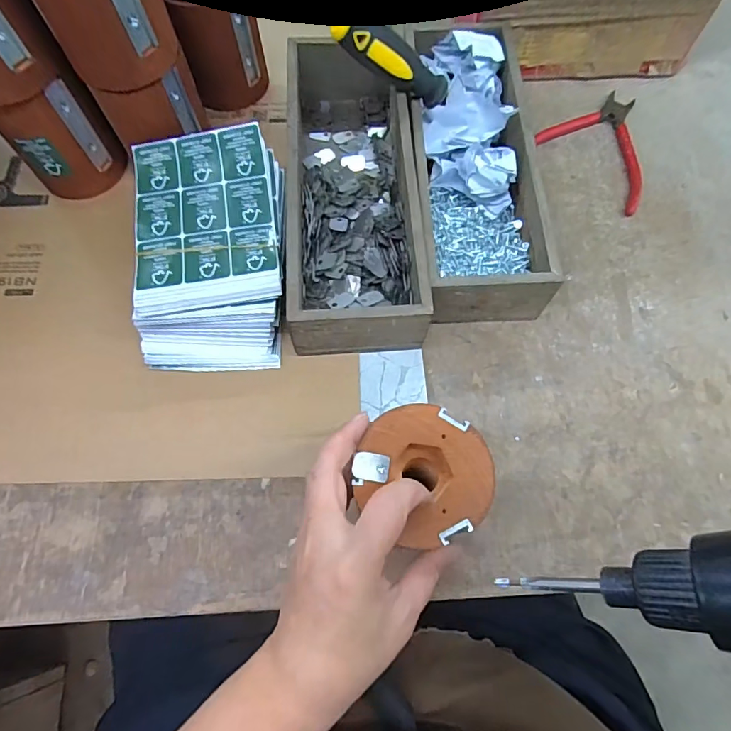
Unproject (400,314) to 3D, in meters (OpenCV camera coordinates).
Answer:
(0.024, -0.035, 0.324)

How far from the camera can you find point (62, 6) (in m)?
0.303

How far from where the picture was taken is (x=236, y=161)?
37.5cm

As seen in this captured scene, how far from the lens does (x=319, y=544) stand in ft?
0.757

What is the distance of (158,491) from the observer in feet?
1.152

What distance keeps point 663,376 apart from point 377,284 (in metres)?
0.243

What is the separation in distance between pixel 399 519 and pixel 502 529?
0.151 m

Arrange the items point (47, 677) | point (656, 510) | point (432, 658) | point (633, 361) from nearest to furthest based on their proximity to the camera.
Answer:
1. point (432, 658)
2. point (656, 510)
3. point (633, 361)
4. point (47, 677)

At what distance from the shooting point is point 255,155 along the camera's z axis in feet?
1.235

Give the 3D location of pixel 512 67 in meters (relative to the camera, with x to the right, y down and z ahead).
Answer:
(0.131, -0.266, 0.420)

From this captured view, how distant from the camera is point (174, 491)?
0.351 meters

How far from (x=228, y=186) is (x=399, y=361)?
19.3cm

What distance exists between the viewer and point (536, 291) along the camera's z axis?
356 millimetres

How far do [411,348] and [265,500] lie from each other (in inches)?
6.32

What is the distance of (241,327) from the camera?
35.5cm

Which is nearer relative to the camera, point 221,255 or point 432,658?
point 432,658

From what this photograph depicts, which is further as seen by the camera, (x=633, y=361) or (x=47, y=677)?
(x=47, y=677)

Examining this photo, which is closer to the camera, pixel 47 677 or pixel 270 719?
pixel 270 719

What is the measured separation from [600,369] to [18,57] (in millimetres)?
487

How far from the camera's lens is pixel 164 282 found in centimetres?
33.7

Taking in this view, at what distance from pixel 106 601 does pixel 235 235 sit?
273 mm

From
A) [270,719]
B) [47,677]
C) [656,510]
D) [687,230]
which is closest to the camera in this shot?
[270,719]

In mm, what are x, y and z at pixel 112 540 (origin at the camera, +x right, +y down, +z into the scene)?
(-182, 126, 339)
